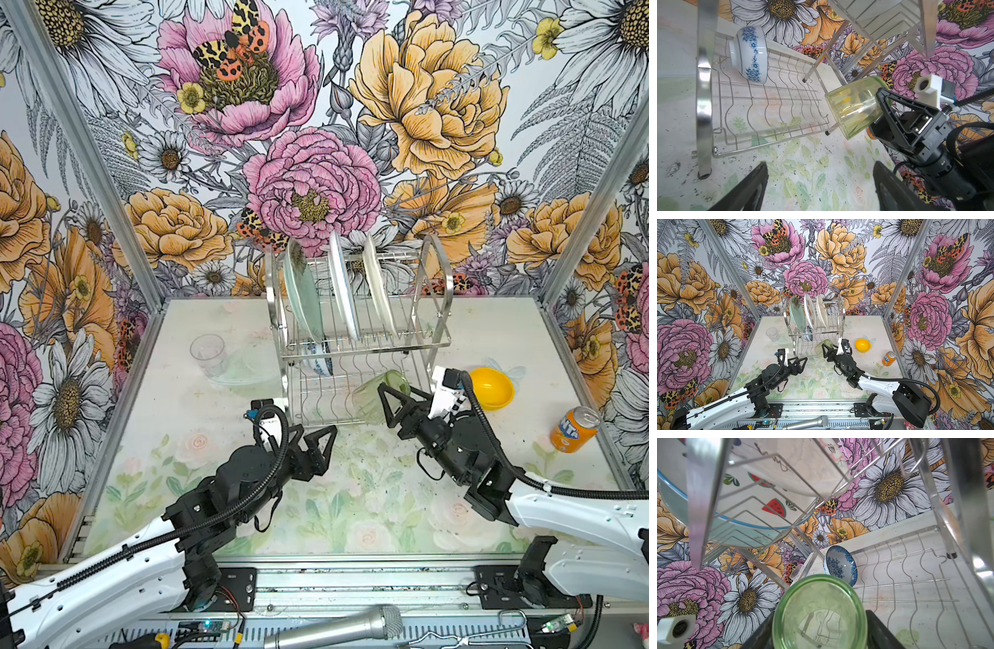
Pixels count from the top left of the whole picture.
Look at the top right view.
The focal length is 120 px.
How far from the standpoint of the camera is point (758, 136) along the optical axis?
0.882ft

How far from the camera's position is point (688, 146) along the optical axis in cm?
19.5

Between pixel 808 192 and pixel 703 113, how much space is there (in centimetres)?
25.4

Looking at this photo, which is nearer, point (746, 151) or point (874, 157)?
point (746, 151)

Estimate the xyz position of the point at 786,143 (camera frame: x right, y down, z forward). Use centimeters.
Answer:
(-8.9, 10.1, 30.2)

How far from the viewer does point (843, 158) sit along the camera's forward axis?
0.402m

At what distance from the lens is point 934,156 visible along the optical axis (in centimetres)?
18.1

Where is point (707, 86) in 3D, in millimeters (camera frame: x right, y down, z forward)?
(-117, -15, 122)

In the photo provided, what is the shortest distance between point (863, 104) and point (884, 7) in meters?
0.117

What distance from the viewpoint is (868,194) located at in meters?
0.380

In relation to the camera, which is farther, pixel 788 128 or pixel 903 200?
pixel 788 128

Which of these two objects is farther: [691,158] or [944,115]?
[691,158]

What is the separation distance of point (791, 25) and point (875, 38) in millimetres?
463

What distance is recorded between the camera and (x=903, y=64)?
66.4cm

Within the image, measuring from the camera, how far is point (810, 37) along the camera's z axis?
24.75 inches

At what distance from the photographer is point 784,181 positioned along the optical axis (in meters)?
0.252

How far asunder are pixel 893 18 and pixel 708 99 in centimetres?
24.5
